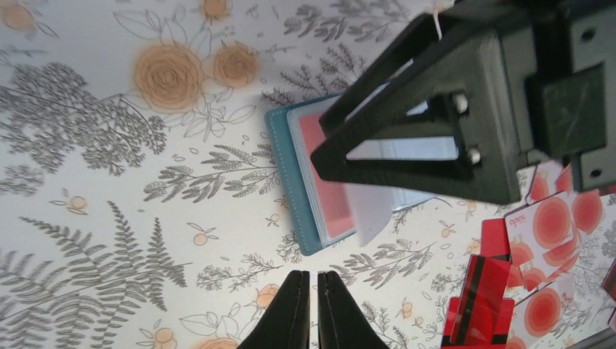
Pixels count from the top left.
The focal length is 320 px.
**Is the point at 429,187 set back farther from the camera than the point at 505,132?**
Yes

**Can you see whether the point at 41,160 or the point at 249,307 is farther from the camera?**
The point at 249,307

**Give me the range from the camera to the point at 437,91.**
10.8 cm

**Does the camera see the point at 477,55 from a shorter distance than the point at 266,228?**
Yes

